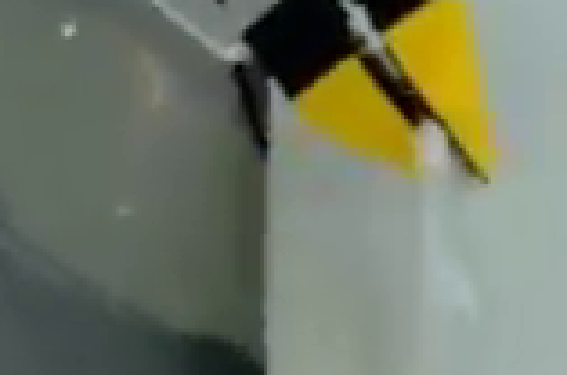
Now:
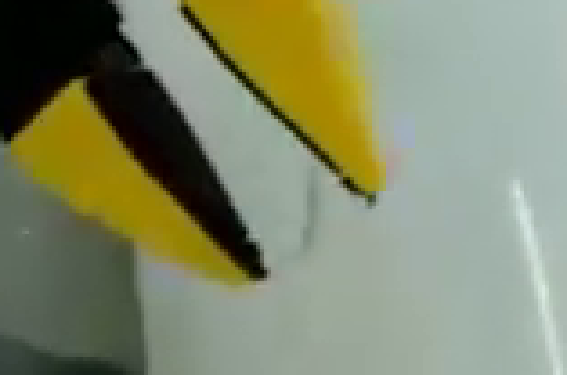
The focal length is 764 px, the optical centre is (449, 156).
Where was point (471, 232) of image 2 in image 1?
[566, 276]
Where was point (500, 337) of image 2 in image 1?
out of view
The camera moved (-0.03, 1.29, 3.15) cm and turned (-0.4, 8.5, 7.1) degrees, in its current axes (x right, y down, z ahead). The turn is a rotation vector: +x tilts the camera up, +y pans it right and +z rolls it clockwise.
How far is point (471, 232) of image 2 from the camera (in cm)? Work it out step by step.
Match in image 1: (566, 276)
Lens distortion: small
Without the rotation = (566, 276) rotated by (0.4, -8.5, -7.1) degrees = (465, 261)
Shift in y = 261 - 232 = 29 px
Pixels from centre = 261 - 156 = 105 px
Depth = (focal length * move down - pixels from centre * move ahead) / shift = (764 * 1.29 - 105 * 3.15) / 29 = (985.56 - 330.75) / 29 = 654.81 / 29 = 22.6 cm
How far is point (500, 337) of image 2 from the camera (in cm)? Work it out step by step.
Match in image 1: out of view, so can't triangulate
Estimated depth ~ 19.7 cm
